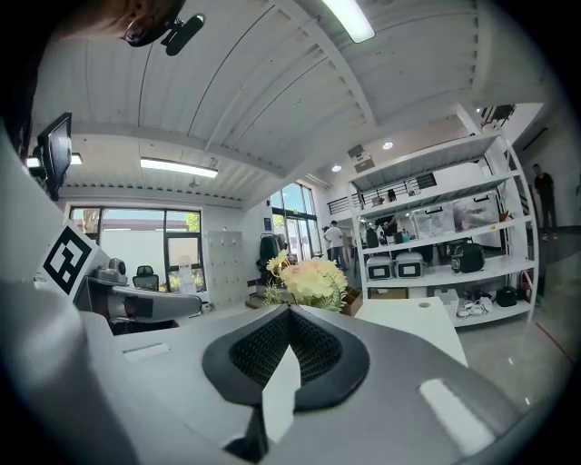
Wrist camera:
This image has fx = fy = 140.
Operator: Give me the range from the camera to the point at (408, 314).
Robot: 1.4 ft
Operator: Say the depth of the point at (185, 275).
Robot: 7.6 ft
Operator: Less than 20 ft from the camera: is that where the point at (183, 178) is? Return a boolean.
Robot: True
Operator: What distance separates the point at (354, 148) from the camera?
Robot: 4.9 ft
Operator: Quick one: depth of the point at (402, 282)?
Robot: 3.5 ft
Operator: Taking depth into account, what's the distance between the point at (235, 143) and the point at (183, 178)?
Robot: 4.7 ft
Operator: Is it the point at (235, 143) or the point at (217, 308) that's farther from the camera?
Robot: The point at (217, 308)
